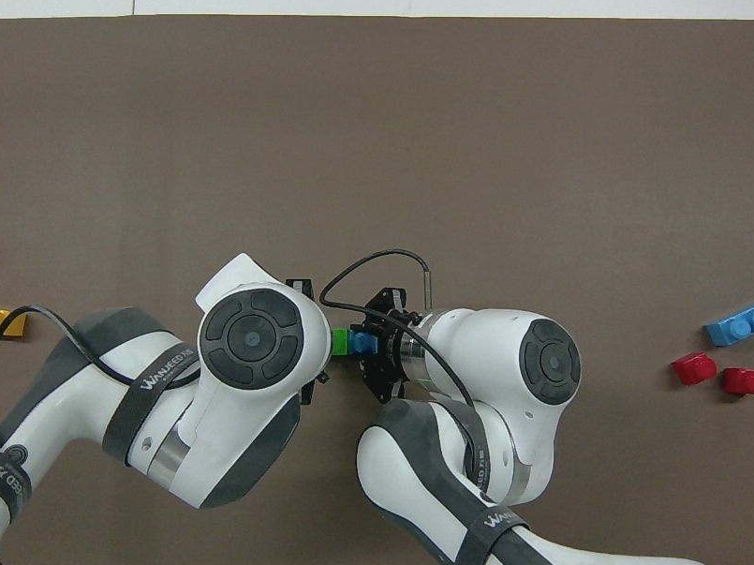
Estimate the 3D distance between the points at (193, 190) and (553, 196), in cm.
49.1
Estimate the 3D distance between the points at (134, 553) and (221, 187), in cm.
48.7
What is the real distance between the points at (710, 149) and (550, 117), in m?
0.22
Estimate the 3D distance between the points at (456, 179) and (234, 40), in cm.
36.5
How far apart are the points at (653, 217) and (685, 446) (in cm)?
30.5
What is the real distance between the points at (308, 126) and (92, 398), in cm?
53.8
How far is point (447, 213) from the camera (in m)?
0.87
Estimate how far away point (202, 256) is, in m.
0.87
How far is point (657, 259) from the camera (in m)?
0.86
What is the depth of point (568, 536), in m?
0.82
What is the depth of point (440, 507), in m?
0.47
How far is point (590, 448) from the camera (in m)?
0.84
